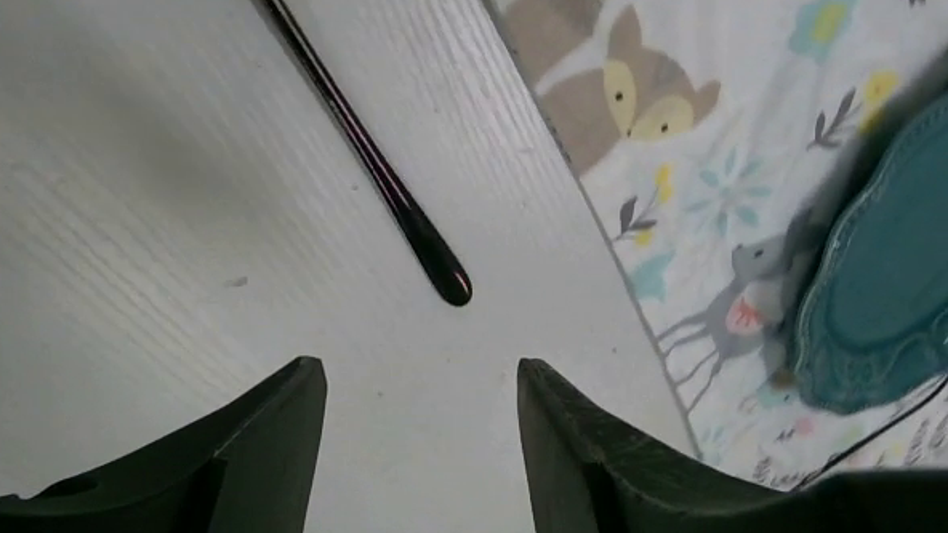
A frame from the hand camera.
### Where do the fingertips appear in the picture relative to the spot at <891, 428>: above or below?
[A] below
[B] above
[B]

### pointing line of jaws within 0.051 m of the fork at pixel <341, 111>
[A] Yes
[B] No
[A]

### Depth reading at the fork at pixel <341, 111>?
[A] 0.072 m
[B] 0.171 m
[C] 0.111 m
[B]

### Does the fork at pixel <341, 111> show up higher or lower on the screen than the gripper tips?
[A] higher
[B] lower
[A]

